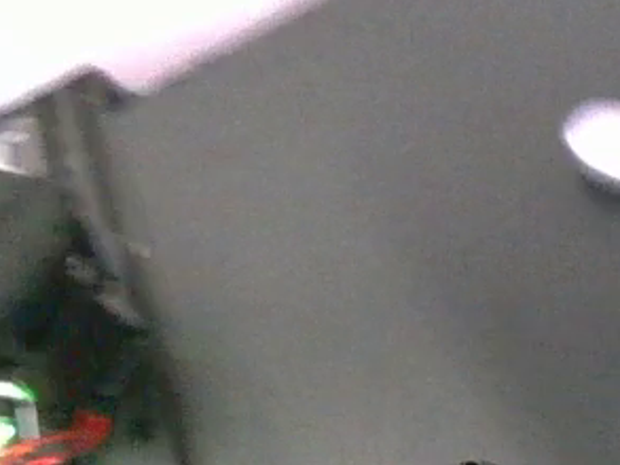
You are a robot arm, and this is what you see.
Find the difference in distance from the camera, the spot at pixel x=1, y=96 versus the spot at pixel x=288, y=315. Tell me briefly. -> 9.8 in farther.
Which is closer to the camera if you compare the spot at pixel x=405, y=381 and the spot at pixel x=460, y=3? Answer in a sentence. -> The spot at pixel x=405, y=381 is nearer.
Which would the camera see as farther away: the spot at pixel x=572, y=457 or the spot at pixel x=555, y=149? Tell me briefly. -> The spot at pixel x=555, y=149, I'd say.
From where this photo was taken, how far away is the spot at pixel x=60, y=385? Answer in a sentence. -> It's 19.4 in away.
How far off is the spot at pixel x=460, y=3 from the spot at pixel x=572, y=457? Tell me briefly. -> About 13.9 in.
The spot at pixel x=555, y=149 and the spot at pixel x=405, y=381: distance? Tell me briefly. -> 6.4 in or so.
